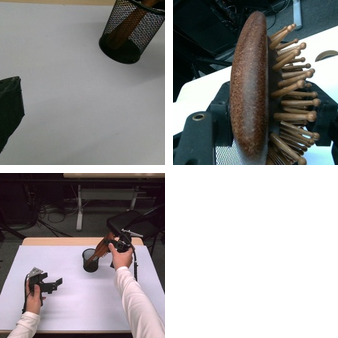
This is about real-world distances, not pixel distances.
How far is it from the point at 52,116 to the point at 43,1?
0.312 meters

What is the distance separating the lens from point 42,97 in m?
0.193

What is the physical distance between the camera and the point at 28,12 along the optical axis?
12.13 inches

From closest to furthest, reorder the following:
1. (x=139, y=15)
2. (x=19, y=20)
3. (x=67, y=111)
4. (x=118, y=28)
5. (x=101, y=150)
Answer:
(x=101, y=150) < (x=67, y=111) < (x=139, y=15) < (x=118, y=28) < (x=19, y=20)

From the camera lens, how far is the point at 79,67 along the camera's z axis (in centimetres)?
24.4

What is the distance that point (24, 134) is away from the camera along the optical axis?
16.0 cm

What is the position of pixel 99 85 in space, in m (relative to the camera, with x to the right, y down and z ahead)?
(0.024, 0.004, 0.231)

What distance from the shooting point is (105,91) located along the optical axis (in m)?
0.225

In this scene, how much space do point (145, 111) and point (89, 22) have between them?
8.62 inches

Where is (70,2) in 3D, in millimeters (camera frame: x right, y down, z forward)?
(-29, -203, 415)

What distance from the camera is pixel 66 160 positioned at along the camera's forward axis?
154mm

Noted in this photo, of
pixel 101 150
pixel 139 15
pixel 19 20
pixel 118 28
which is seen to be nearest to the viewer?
pixel 101 150

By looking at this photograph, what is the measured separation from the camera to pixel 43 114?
17.9 cm

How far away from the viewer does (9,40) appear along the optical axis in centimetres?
24.2

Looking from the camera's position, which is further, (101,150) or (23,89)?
(23,89)

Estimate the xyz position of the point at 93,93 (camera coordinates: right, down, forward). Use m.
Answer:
(0.015, 0.015, 0.218)

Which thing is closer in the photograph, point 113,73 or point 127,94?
point 127,94

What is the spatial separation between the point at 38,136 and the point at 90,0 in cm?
42.0

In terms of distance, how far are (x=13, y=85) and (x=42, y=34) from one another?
0.216 metres

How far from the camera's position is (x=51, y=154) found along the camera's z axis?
6.06 inches

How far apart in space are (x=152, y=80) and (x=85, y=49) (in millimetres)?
125

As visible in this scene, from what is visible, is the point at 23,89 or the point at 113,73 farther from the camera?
the point at 113,73

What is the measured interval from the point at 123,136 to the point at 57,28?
0.705ft
